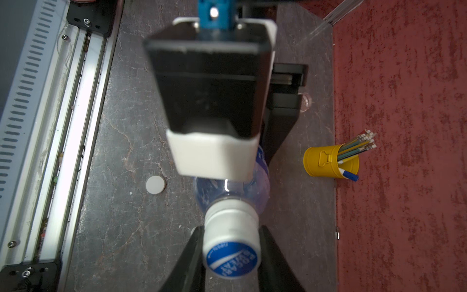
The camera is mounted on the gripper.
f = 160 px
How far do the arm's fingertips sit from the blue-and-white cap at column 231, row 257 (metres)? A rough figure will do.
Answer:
0.02 metres
